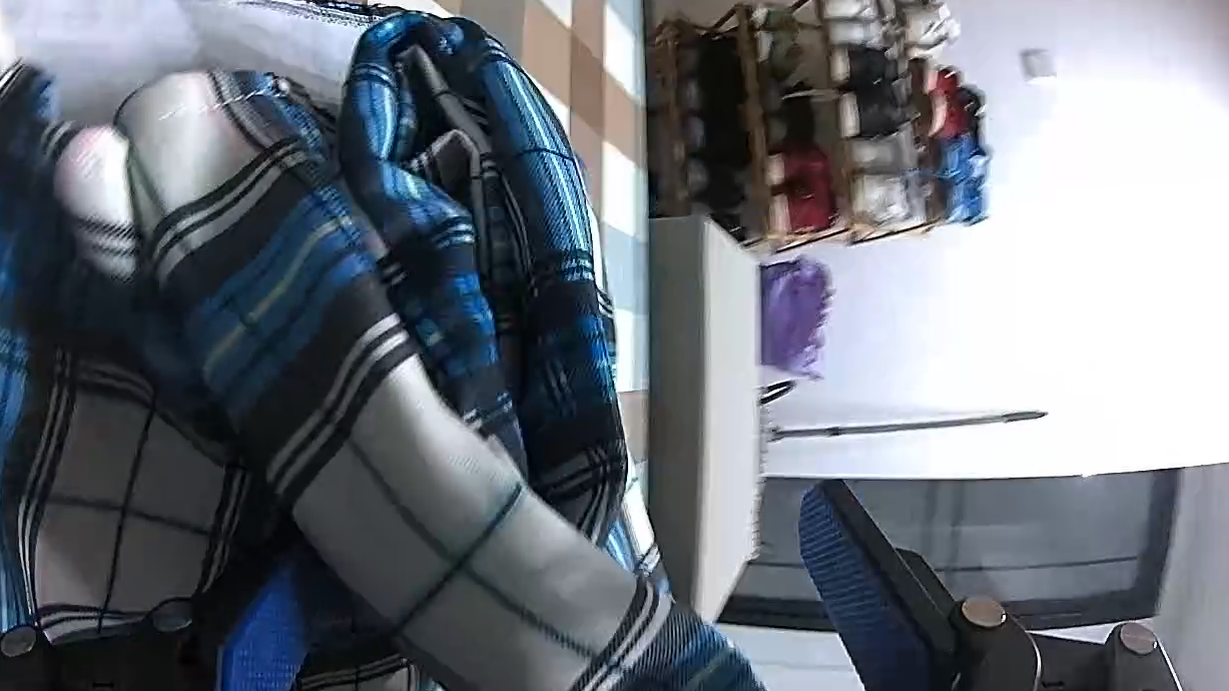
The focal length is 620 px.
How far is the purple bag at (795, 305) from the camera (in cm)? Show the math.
Actual size ≈ 27.1 cm
Endpoints: (795, 258), (795, 374)
Size in the image = 374 − 258 = 116 px
Depth = focal length × actual size / size in the image = 620 × 27.1 / 116 = 144.8 cm
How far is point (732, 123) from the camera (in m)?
1.511
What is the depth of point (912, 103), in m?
1.218
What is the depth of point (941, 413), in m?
1.400
